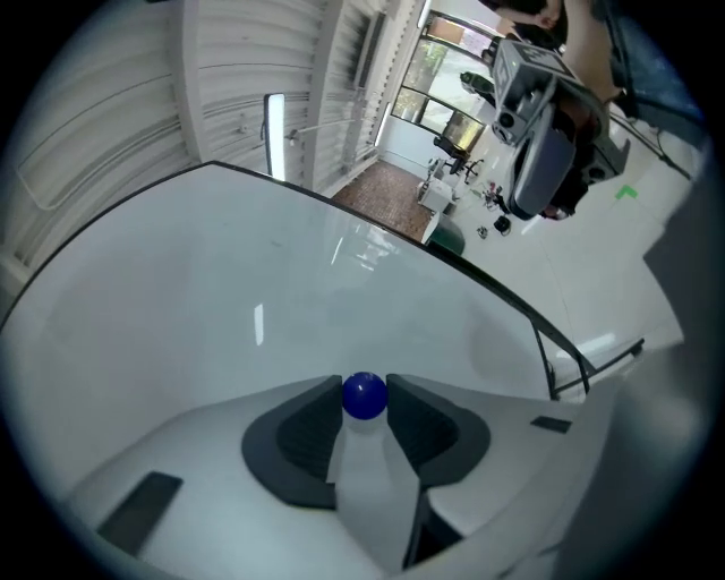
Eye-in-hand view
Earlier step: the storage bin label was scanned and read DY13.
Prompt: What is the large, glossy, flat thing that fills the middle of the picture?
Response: It is a white board-like surface with a dark edge.

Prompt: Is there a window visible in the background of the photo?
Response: Yes, there is a window in the background.

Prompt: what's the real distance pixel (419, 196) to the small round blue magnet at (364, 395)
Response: About 573.7 cm apart.

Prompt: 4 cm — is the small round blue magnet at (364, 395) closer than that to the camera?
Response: No

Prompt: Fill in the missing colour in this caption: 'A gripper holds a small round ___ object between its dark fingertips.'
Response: Blue

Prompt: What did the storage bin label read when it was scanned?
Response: The storage bin label read DY13.

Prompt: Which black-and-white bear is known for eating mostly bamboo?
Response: The giant panda

